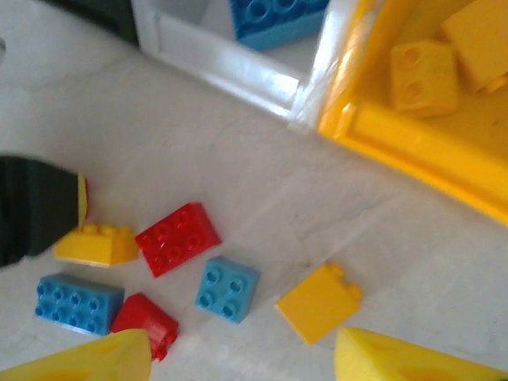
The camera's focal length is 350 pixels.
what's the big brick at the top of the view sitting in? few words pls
the grey/white bin
what's the forward distance to the yellow bin at pixel (418, 147) from the fingertips along the gripper's axis
Roughly is fine.
9 centimeters
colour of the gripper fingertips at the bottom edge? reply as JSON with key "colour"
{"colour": "yellow"}
In the direction the fingers point, how far is the white bin at pixel (223, 67) ahead of the jaws? Roughly is fine.
14 centimeters
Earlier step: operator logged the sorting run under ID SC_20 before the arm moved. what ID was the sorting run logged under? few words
run ID SC_20
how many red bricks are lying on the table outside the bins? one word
two
